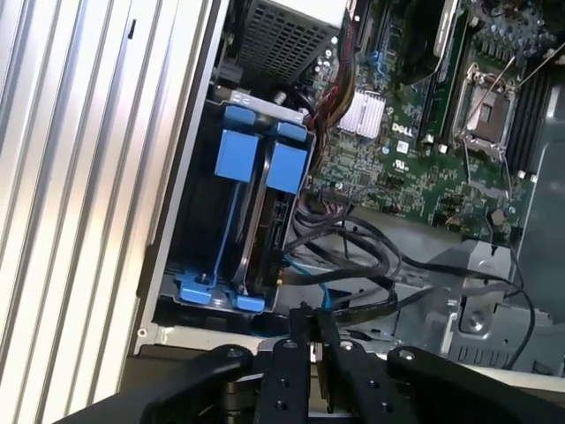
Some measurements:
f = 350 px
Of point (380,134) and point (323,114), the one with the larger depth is point (380,134).
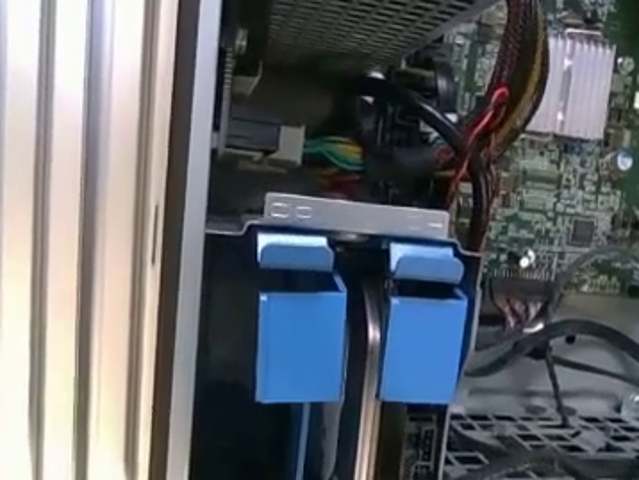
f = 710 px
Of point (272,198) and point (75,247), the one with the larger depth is point (75,247).
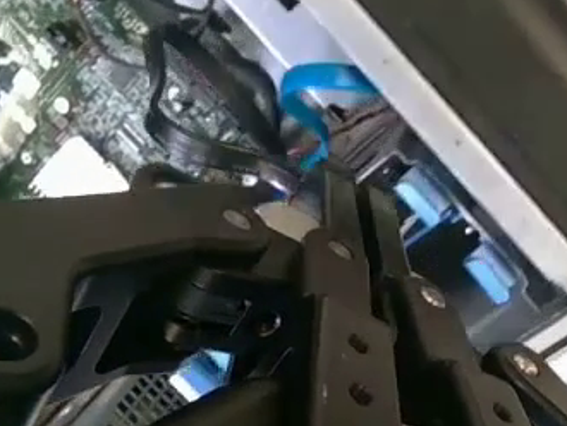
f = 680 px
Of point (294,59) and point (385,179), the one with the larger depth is point (294,59).
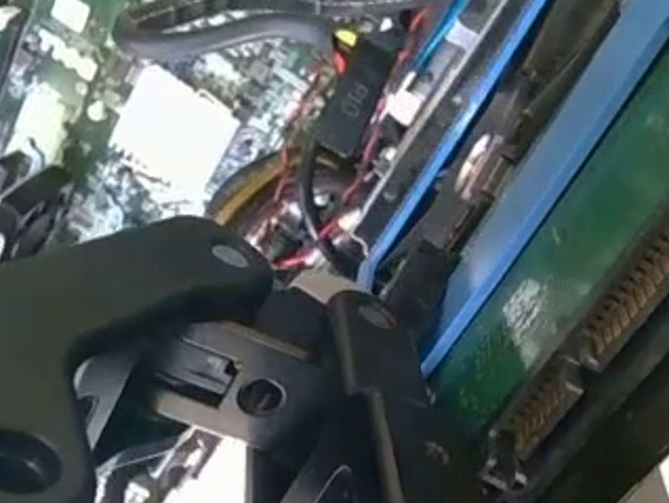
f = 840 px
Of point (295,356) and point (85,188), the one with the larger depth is point (85,188).
